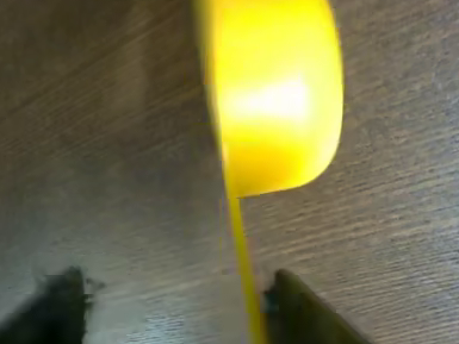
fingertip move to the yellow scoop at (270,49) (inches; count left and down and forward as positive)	-0.9, -2.1, 0.9
